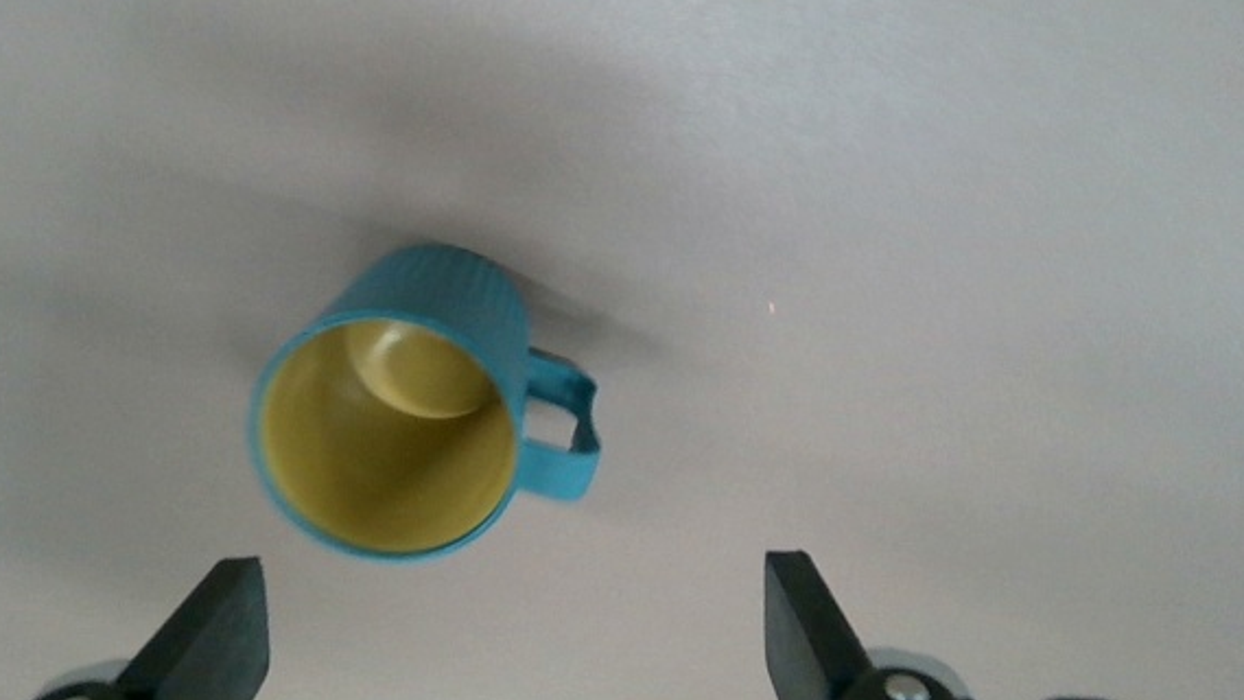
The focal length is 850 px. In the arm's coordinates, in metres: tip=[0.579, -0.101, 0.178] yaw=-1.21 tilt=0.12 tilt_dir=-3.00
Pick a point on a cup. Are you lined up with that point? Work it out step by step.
Cup: pixel (394, 451)
Spot straight below the gripper: (551, 308)
Gap right in the image ≈ -0.057 m
Gap up in the image ≈ -0.046 m
Image right, in the arm's axes = (cos(yaw), sin(yaw)) = (cos(-1.21), sin(-1.21)) = (0.353, -0.936)
Image up, in the arm's axes = (-sin(yaw), cos(yaw)) = (0.936, 0.353)
Move = gap right × image right + gap up × image up = -0.057 × (0.353, -0.936) + (-0.046) × (0.936, 0.353) = (-0.063, 0.037) m
New position = tip + move = (0.579, -0.101) + (-0.063, 0.037) = (0.516, -0.064) m
Length of the move = √((-0.063)² + 0.037²) = 0.073 m
Lined up (within 0.02 m)? 0.073 ≥ 0.02, so no
